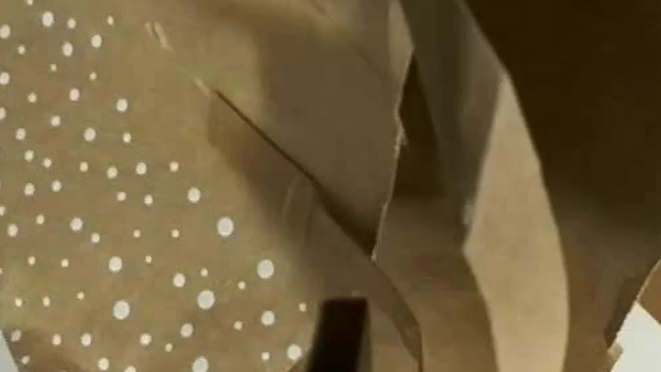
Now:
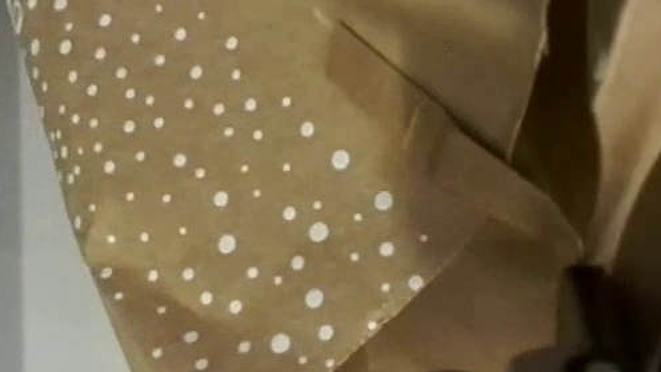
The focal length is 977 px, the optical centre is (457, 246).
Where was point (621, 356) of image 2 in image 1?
on the gripper
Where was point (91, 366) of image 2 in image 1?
out of view
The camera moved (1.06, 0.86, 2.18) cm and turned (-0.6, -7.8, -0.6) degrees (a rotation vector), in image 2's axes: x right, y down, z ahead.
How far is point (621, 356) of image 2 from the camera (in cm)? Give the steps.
Same point in image 1: it moves with the camera, so can't triangulate
Estimated depth ≈ 13.5 cm
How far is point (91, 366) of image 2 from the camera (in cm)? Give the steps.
Same point in image 1: out of view, so can't triangulate
Estimated depth ≈ 73.4 cm
